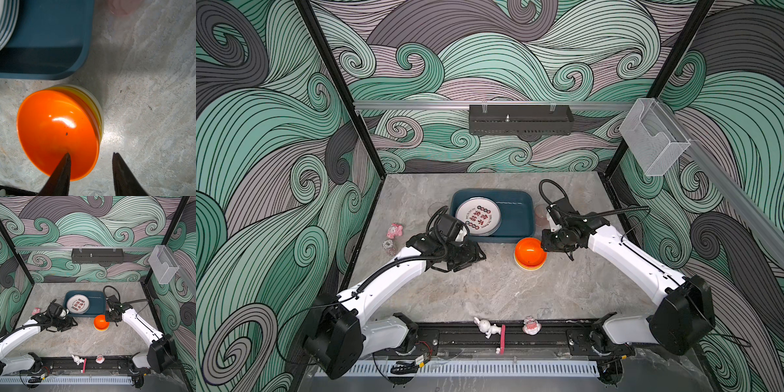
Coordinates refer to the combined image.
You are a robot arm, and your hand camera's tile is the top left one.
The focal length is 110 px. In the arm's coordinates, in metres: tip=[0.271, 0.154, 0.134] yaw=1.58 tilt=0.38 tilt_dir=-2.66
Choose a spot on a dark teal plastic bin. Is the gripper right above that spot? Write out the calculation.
Dark teal plastic bin: pixel (48, 32)
Where the gripper would land: (94, 140)
Offset right in the image ~ -0.101 m
Offset up in the image ~ 0.146 m
Image right, in the arm's axes = (cos(yaw), sin(yaw)) = (cos(1.58), sin(1.58)) = (-0.009, 1.000)
Image up, in the arm's axes = (-sin(yaw), cos(yaw)) = (-1.000, -0.009)
Move = offset right * image right + offset up * image up = -0.101 * (-0.009, 1.000) + 0.146 * (-1.000, -0.009) = (-0.145, -0.102) m
Goal = tip + move = (0.271, 0.154) + (-0.145, -0.102) = (0.126, 0.052) m
Length of the move = sqrt((-0.145)**2 + (-0.102)**2) = 0.177 m
Lined up (within 0.02 m)? 0.177 >= 0.02, so no
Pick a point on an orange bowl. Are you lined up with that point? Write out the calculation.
Orange bowl: pixel (56, 133)
Where the gripper would land: (94, 140)
Offset right in the image ~ -0.058 m
Offset up in the image ~ -0.009 m (measured in the arm's xy plane; from this camera angle, the point appears above the landing spot)
Image right, in the arm's axes = (cos(yaw), sin(yaw)) = (cos(1.58), sin(1.58)) = (-0.009, 1.000)
Image up, in the arm's axes = (-sin(yaw), cos(yaw)) = (-1.000, -0.009)
Move = offset right * image right + offset up * image up = -0.058 * (-0.009, 1.000) + (-0.009) * (-1.000, -0.009) = (0.010, -0.058) m
Goal = tip + move = (0.271, 0.154) + (0.010, -0.058) = (0.281, 0.096) m
Length of the move = sqrt(0.010**2 + (-0.058)**2) = 0.059 m
Lined up (within 0.02 m)? 0.059 >= 0.02, so no
